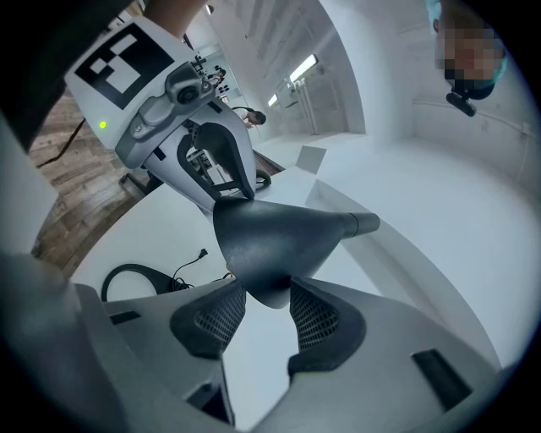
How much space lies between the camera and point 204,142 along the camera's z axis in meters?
0.127

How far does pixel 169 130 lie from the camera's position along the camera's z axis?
3.03 inches

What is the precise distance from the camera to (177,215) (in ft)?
1.298

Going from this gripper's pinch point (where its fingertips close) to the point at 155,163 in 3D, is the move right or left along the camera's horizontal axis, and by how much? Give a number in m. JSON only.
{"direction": "left", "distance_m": 0.087}

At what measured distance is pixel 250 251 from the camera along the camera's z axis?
0.097 metres

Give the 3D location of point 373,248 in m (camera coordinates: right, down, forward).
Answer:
(0.513, 0.164, 0.517)

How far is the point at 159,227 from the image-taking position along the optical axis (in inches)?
11.80

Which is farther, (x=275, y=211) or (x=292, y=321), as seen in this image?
(x=292, y=321)

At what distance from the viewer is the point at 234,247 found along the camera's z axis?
0.312 ft

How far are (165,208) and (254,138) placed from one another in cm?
639.2

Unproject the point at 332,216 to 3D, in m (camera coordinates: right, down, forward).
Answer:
(0.077, 0.002, 0.145)

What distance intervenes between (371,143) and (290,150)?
149.3 centimetres

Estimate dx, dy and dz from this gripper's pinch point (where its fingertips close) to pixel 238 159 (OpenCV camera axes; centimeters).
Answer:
(-2.4, -11.0, 1.6)

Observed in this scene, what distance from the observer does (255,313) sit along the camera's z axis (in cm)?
49.3

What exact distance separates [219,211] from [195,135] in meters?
0.085

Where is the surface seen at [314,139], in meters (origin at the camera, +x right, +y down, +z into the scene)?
(0.950, -1.583, 2.347)

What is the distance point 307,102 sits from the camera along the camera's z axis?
221.2cm

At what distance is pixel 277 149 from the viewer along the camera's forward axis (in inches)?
105.16

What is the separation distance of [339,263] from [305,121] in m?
3.418

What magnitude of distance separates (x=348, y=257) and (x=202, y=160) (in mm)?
1623

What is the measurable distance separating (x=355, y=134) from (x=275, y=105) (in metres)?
4.615

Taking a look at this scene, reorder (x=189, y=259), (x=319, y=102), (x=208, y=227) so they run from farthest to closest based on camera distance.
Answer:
(x=319, y=102) → (x=208, y=227) → (x=189, y=259)

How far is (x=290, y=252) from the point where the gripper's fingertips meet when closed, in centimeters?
3.3

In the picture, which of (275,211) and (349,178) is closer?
(275,211)

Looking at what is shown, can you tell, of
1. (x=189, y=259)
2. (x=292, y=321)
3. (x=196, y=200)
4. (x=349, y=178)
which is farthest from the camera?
(x=349, y=178)

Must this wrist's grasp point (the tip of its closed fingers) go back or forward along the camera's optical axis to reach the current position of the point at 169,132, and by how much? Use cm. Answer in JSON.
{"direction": "back", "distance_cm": 2.9}
